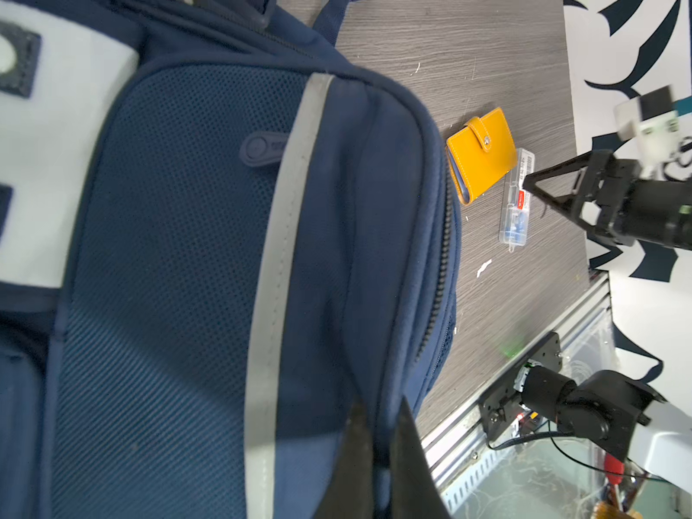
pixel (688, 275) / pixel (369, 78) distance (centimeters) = 68.9
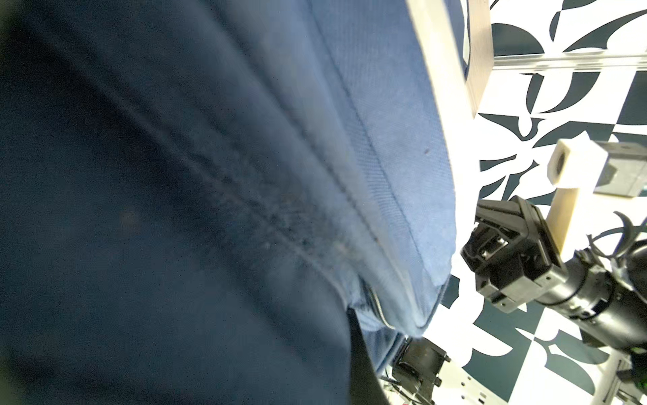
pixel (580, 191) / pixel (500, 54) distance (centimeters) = 73.8
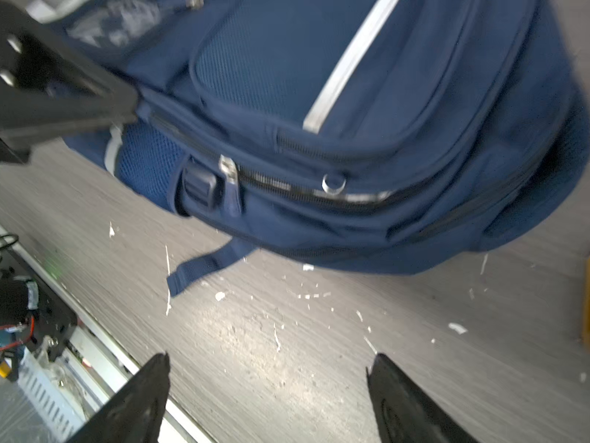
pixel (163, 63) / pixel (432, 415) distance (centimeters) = 23.2
